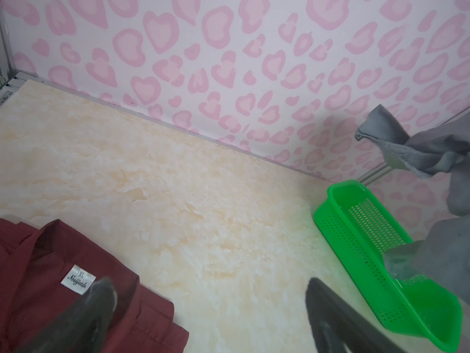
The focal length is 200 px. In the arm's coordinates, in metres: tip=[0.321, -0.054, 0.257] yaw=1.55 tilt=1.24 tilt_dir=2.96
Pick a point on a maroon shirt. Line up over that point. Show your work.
Maroon shirt: pixel (0, 293)
Spot straight below the gripper: (126, 340)
Error right in the image ≈ -0.144 m
Error up in the image ≈ 0.034 m
Image right, in the arm's axes = (cos(yaw), sin(yaw)) = (cos(1.55), sin(1.55)) = (0.021, 1.000)
Image up, in the arm's axes = (-sin(yaw), cos(yaw)) = (-1.000, 0.021)
Move = error right × image right + error up × image up = -0.144 × (0.021, 1.000) + 0.034 × (-1.000, 0.021) = (-0.037, -0.143) m
Target = tip + move = (0.321, -0.054) + (-0.037, -0.143) = (0.284, -0.197) m
Distance to move = √((-0.037)² + (-0.143)²) = 0.148 m
Lined up before moving (within 0.02 m)? 0.148 ≥ 0.02, so no
